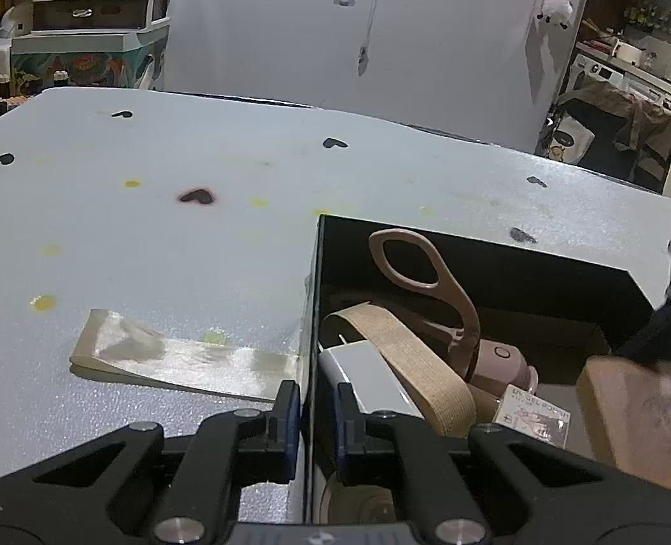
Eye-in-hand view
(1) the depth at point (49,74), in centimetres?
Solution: It's roughly 92.0 cm from the lens.
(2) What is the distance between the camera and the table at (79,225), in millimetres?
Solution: That's 315 mm.
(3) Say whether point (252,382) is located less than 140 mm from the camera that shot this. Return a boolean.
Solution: False
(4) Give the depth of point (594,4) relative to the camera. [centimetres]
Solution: About 279.1 cm from the camera.
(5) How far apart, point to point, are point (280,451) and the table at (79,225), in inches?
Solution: I'd say 11.6 in.
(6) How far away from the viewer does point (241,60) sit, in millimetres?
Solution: Looks like 1228 mm.
